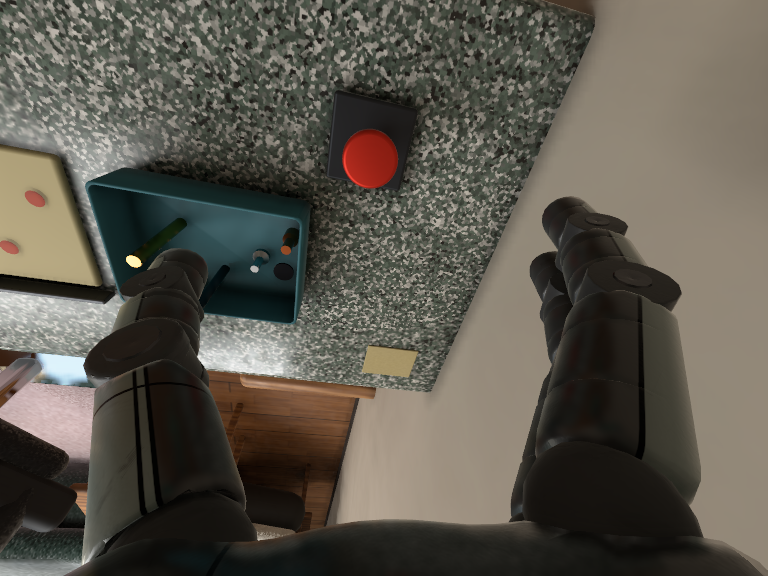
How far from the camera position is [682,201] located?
0.681 ft

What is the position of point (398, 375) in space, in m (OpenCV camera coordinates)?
(0.027, 0.163, 0.590)

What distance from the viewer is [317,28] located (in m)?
0.31

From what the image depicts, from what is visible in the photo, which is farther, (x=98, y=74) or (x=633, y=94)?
(x=98, y=74)

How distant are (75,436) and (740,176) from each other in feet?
9.49

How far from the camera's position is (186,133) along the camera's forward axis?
1.156ft

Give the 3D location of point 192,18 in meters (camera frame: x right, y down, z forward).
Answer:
(-0.180, -0.254, 0.298)

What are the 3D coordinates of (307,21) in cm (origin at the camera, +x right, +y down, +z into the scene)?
(-7.3, -25.5, 30.3)

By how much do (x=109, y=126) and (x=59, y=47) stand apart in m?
0.07

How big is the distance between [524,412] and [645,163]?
0.25m

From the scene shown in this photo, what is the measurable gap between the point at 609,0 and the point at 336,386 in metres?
1.20

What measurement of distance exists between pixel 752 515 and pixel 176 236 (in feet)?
1.81

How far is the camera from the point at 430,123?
0.36 metres

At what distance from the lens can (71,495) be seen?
1210mm

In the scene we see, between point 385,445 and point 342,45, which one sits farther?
point 385,445

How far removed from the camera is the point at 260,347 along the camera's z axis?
541 mm

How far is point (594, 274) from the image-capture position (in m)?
0.07

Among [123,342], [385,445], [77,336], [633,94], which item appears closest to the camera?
[123,342]

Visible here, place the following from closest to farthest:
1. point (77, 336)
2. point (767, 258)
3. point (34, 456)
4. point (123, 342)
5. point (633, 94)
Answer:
point (123, 342) < point (767, 258) < point (633, 94) < point (77, 336) < point (34, 456)

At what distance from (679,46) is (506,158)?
0.554 ft

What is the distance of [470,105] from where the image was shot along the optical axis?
34.8 cm

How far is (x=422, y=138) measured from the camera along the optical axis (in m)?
0.36

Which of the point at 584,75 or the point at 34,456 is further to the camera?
the point at 34,456
